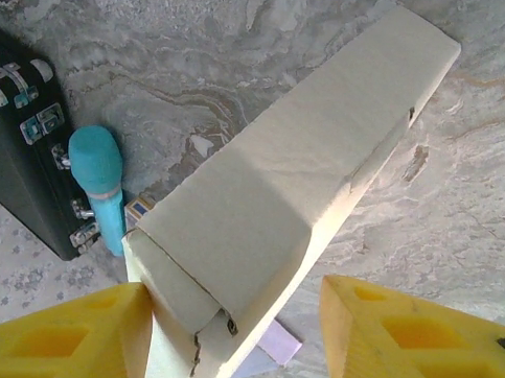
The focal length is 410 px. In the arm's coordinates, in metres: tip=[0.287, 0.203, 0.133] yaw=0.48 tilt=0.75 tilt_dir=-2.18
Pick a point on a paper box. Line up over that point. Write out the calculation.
Paper box: at (304, 174)
Going straight down, the gripper lands at: (237, 297)
Error right in the image ≈ -0.002 m
Error up in the image ≈ 0.013 m
Image right, in the arm's axes = (cos(yaw), sin(yaw)) = (cos(0.48), sin(0.48)) = (0.887, 0.462)
Image up, in the arm's axes = (-sin(yaw), cos(yaw)) = (-0.462, 0.887)
Move = error right × image right + error up × image up = -0.002 × (0.887, 0.462) + 0.013 × (-0.462, 0.887) = (-0.008, 0.011) m
Goal = tip + move = (0.287, 0.203) + (-0.008, 0.011) = (0.279, 0.214) m
Distance to move = √((-0.008)² + 0.011²) = 0.014 m
Already lined up (within 0.02 m)? 0.014 < 0.02, so yes
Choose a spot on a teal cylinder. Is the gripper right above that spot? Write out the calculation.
Teal cylinder: at (98, 180)
Going straight down, the gripper lands at: (237, 297)
Error right in the image ≈ -0.219 m
Error up in the image ≈ -0.180 m (measured parallel to the ground, though from here the point appears above the landing spot)
Image right, in the arm's axes = (cos(yaw), sin(yaw)) = (cos(0.48), sin(0.48)) = (0.887, 0.462)
Image up, in the arm's axes = (-sin(yaw), cos(yaw)) = (-0.462, 0.887)
Move = error right × image right + error up × image up = -0.219 × (0.887, 0.462) + (-0.180) × (-0.462, 0.887) = (-0.111, -0.261) m
Goal = tip + move = (0.287, 0.203) + (-0.111, -0.261) = (0.176, -0.058) m
Distance to move = √((-0.111)² + (-0.261)²) = 0.284 m
Lined up (within 0.02 m)? 0.284 ≥ 0.02, so no
